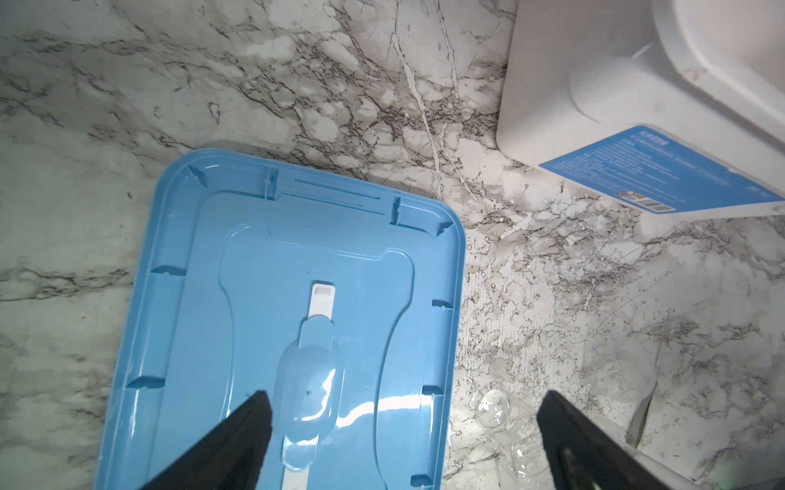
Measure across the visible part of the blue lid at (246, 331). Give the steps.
Actual size ≈ 25.1 cm
Edge pixels: (128, 315), (453, 359)
Apparent size = √((453 - 128)² + (359 - 315)²) = 328 px
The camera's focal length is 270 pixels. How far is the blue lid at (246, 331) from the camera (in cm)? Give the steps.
Distance from the camera = focal length × actual size / apparent size = 270 × 25.1 / 328 = 20.7 cm
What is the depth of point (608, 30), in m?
0.159
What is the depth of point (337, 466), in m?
0.229
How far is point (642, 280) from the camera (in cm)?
34.8
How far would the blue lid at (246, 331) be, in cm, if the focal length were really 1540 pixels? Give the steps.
Distance from the camera = focal length × actual size / apparent size = 1540 × 25.1 / 328 = 117.8 cm
